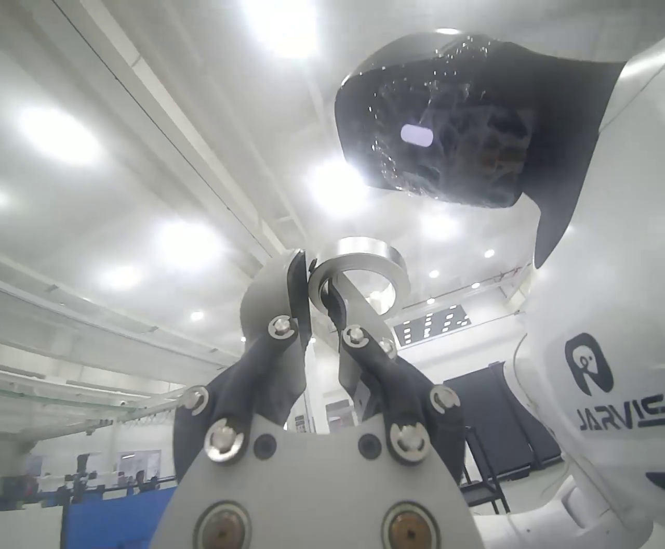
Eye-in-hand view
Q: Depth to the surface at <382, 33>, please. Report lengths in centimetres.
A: 275.0cm.
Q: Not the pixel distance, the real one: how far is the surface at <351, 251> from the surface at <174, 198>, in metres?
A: I get 4.956m.
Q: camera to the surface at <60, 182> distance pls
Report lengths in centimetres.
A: I'd estimate 317.8cm.
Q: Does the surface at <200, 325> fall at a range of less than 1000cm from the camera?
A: Yes.
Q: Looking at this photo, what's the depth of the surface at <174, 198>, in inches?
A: It's roughly 164.3in from the lens.
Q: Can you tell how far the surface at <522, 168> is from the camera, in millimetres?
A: Roughly 204mm.
